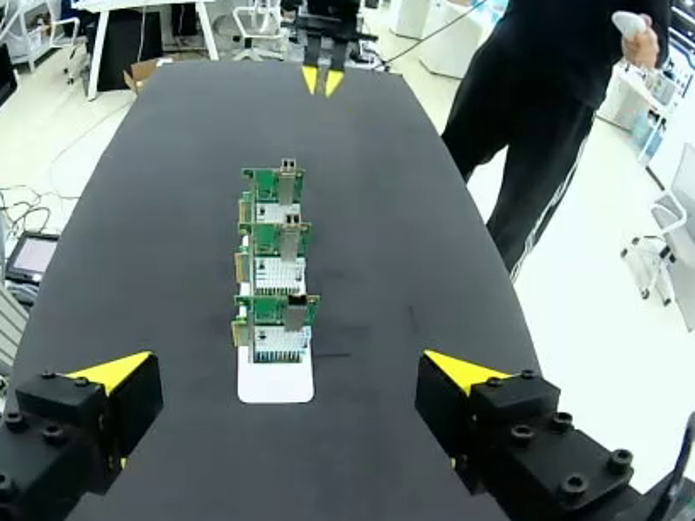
Looking through the camera, the boards located at (271, 272) is about 35.1 cm away.
The straight-line distance between point (90, 104) and the boards located at (271, 272) is 248.6 cm.
Point (573, 355) is more remote from the camera than point (308, 129) by 73.5 cm.
The camera sees point (332, 236) at a depth of 50.5 cm.
Point (90, 104) is at a depth of 183.8 cm.
The camera is separated from point (5, 99) by 175.0 cm.
distance from point (332, 236) to point (5, 99) is roughly 335.7 cm
